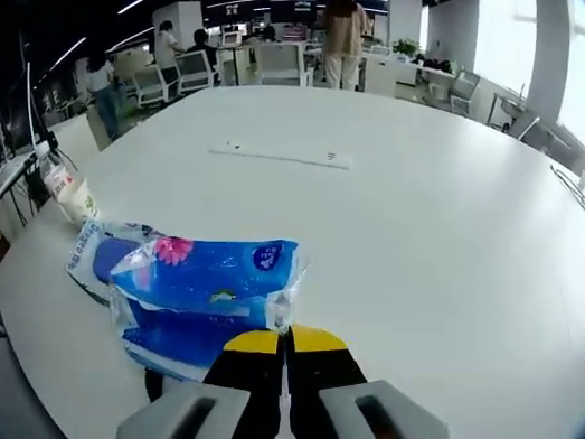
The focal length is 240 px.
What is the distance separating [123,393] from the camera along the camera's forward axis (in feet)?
0.473

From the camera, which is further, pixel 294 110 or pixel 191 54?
pixel 191 54

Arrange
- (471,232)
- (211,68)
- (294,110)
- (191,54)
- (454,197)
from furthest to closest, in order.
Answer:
(211,68) > (191,54) > (294,110) > (454,197) > (471,232)

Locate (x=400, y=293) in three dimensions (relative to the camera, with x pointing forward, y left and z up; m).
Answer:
(0.237, -0.122, -0.083)

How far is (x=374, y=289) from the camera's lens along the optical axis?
24.4 cm

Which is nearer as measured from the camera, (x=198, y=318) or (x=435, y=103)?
(x=198, y=318)

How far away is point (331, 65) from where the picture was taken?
216.3 centimetres

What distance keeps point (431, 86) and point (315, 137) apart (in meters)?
2.985

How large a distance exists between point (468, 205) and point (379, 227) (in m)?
0.204

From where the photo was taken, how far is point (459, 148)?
505 mm

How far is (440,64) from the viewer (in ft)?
7.507

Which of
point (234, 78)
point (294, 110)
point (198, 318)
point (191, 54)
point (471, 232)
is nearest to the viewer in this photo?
point (198, 318)

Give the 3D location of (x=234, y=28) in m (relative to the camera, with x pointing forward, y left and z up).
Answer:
(2.665, 0.834, 2.917)

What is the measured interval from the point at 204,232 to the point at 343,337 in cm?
22.1

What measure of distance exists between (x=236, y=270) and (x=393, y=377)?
17.6 cm

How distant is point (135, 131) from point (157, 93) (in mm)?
2501

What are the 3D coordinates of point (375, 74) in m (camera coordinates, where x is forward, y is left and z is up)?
(2.388, -1.038, 1.766)

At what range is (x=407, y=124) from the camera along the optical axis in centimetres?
58.6

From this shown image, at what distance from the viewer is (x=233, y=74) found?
3.188 meters

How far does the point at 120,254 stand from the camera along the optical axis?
262 millimetres

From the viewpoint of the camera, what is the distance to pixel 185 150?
0.491 m

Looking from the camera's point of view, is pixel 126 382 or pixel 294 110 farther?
pixel 294 110

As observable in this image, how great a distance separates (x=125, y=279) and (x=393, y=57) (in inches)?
136.20
